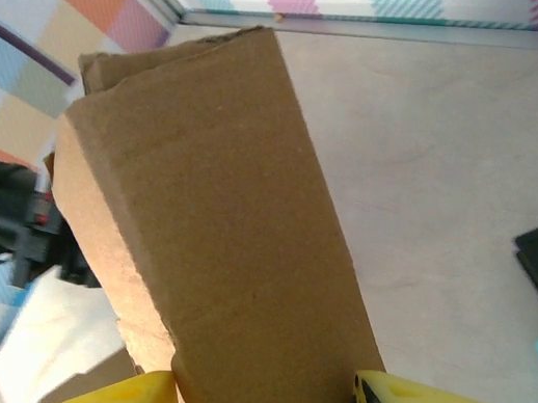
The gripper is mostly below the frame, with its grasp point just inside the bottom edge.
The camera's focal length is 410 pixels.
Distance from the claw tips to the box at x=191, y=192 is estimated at 0.05 m.
